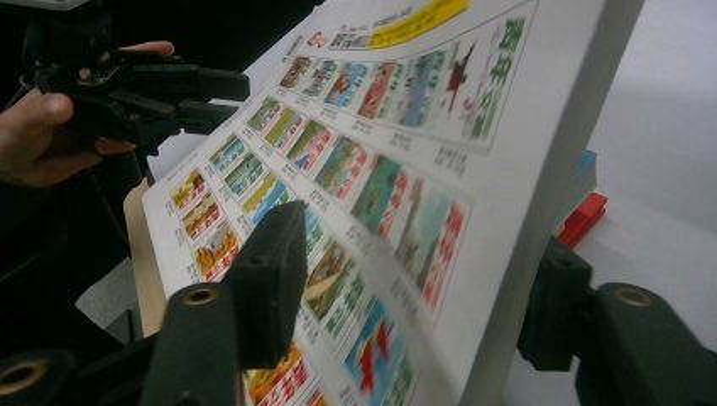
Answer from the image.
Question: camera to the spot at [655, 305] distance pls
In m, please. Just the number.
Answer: 0.063

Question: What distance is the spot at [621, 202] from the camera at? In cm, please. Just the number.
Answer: 16.1

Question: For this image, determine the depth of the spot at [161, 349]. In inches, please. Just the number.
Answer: 2.1

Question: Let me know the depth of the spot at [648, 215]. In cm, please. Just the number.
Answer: 15.3

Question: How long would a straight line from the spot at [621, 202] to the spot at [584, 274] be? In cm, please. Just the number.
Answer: 11.8

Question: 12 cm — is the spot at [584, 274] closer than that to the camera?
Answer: Yes.

